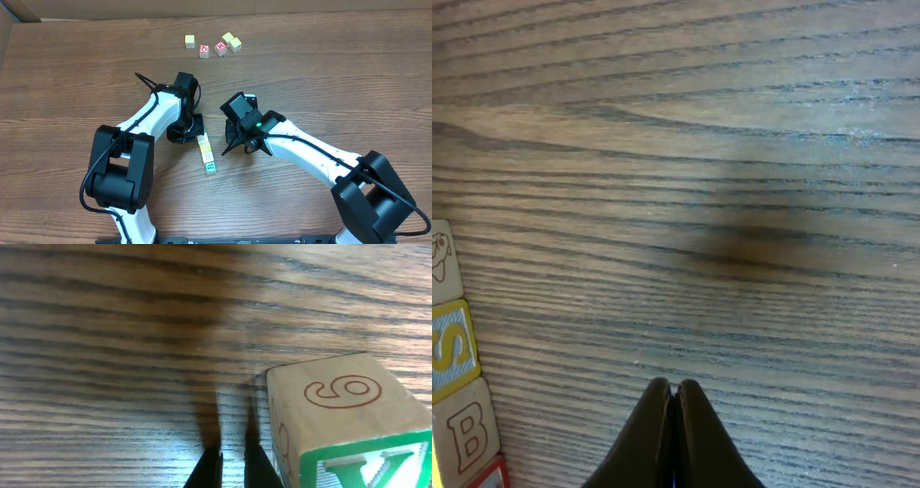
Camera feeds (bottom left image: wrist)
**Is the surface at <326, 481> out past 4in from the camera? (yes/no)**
no

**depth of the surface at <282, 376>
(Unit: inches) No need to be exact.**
3in

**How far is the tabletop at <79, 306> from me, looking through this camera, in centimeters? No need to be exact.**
7cm

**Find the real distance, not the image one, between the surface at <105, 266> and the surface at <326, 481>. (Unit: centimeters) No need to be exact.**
7cm

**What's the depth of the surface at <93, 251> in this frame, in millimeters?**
62mm

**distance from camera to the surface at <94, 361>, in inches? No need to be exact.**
3in

